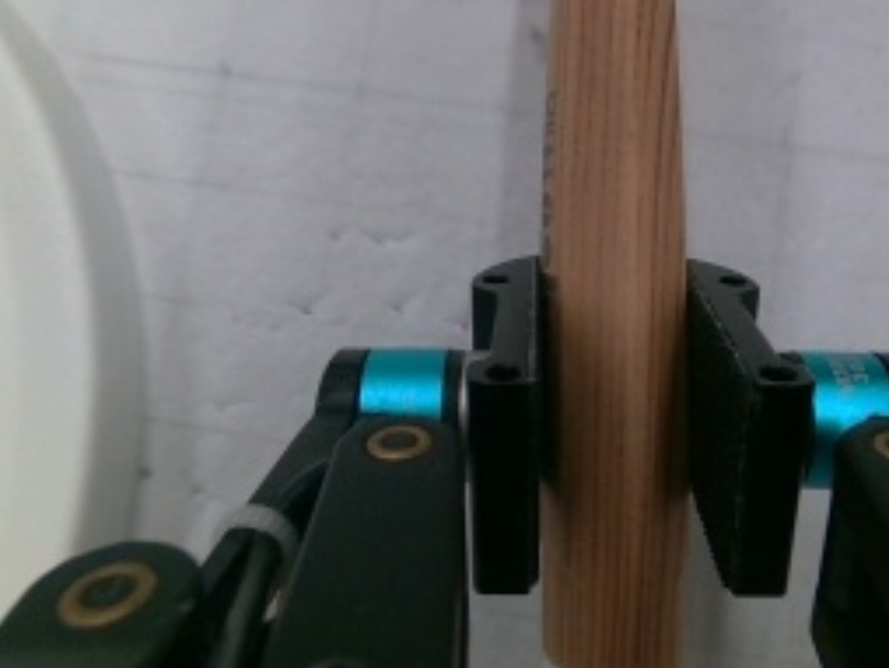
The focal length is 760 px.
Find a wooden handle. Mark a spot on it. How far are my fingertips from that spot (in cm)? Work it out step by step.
Where the fingertips would meet: at (600, 337), depth ~ 11.4 cm
Wooden handle: at (614, 190), depth ~ 8.3 cm
Forward = object depth - fingertip depth = 8.3 - 11.4 = -3.1 cm
Right of the fingertips ~ -0.1 cm
Down from the fingertips ~ -1.8 cm
Distance = sqrt(forward**2 + right**2 + down**2) = sqrt((-3.1)**2 + (-0.1)**2 + (-1.8)**2) = 3.6 cm
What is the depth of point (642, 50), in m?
0.087
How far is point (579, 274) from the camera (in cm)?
8.2
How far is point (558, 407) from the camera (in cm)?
8.1
